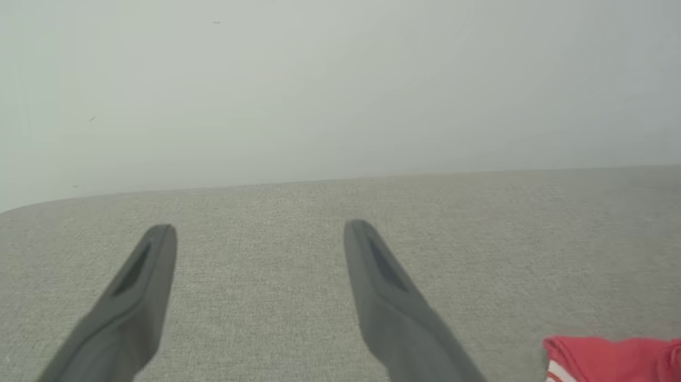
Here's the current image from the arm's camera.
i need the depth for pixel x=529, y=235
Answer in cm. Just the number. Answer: 35.6
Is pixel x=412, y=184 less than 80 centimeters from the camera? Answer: Yes
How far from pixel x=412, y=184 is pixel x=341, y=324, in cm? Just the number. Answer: 22.0
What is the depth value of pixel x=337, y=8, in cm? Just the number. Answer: 56.3
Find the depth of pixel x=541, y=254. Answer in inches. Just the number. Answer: 13.1
